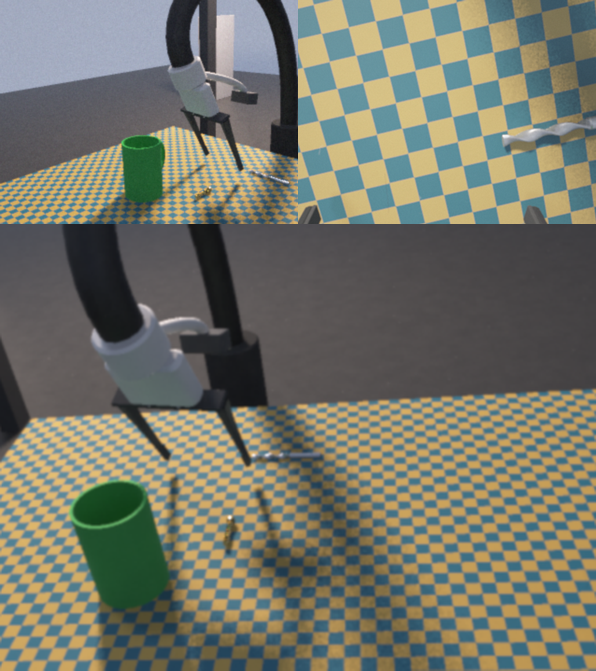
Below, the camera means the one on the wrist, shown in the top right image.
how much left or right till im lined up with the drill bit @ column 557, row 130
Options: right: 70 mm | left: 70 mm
right: 70 mm
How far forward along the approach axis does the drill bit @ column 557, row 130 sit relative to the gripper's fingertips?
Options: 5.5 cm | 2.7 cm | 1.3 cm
2.7 cm
